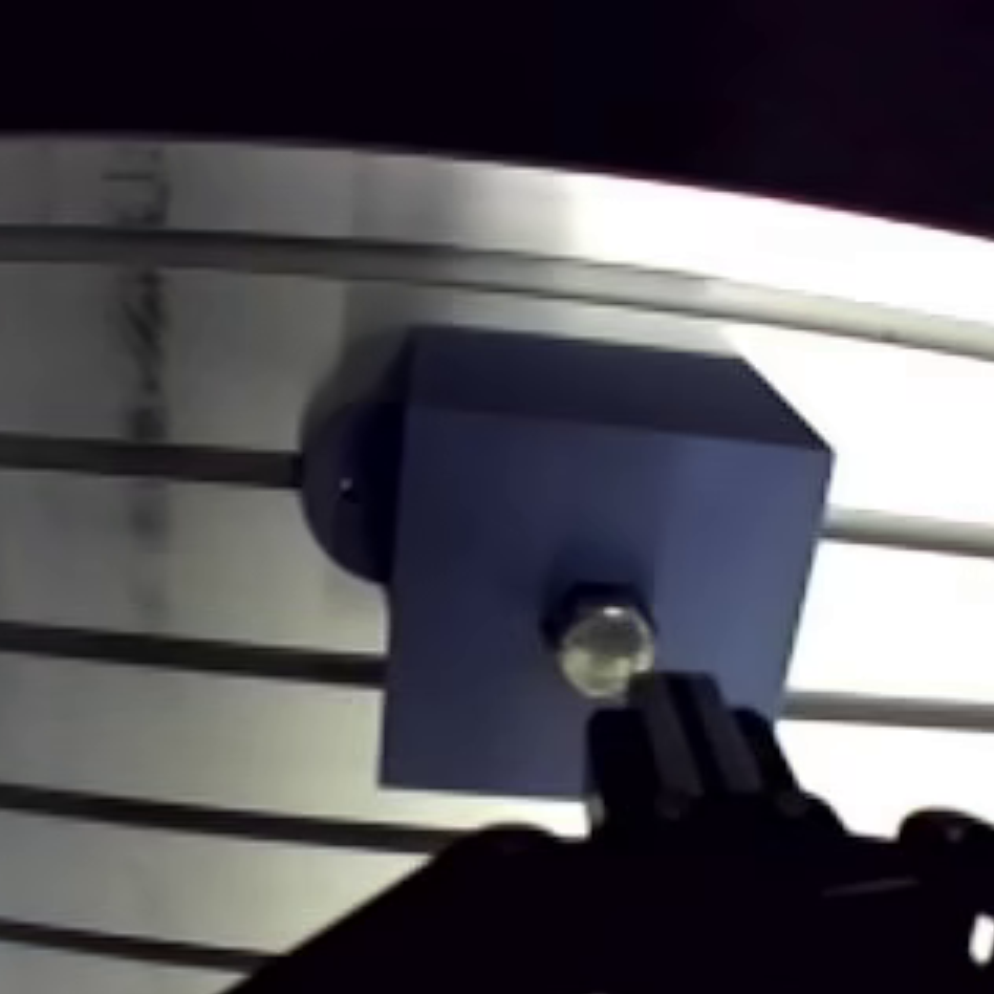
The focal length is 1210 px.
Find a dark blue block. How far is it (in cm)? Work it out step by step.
Location: (618, 467)
Endpoints: (395, 557), (806, 577)
Apparent span = sqrt((806 - 395)^2 + (577 - 557)^2) = 411 px
True span: about 7.3 cm
Distance = focal length * true span / apparent span = 1210 * 7.3 / 411 = 21.5 cm
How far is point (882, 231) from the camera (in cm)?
25.2
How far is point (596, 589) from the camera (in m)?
0.207
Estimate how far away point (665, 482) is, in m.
0.204
